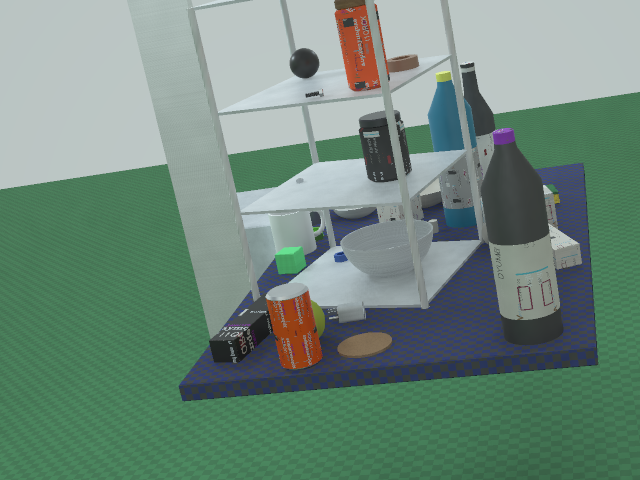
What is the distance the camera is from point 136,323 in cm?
391.9

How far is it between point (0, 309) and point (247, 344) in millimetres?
2997

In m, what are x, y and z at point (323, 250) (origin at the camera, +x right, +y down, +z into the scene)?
(0.007, 0.022, 2.177)

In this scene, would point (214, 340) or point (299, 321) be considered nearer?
point (299, 321)

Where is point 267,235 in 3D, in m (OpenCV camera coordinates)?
(-0.167, -0.014, 3.355)

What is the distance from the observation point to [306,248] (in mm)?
2172

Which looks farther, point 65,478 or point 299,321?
point 65,478

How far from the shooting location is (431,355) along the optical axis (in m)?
1.565

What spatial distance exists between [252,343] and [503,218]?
487mm

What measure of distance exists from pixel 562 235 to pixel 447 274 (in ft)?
0.696

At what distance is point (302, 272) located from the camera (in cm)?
204.9

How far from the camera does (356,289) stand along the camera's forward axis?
74.53 inches

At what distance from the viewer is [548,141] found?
210.36 inches

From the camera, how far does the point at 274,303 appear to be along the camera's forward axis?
1.580m

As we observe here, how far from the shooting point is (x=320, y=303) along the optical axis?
1861 mm

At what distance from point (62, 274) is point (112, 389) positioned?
5.064 feet

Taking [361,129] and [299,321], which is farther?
[361,129]

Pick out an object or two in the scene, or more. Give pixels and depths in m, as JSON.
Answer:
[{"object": "coaster", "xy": [364, 345], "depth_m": 1.642}, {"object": "jar", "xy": [382, 146], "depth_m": 1.829}]
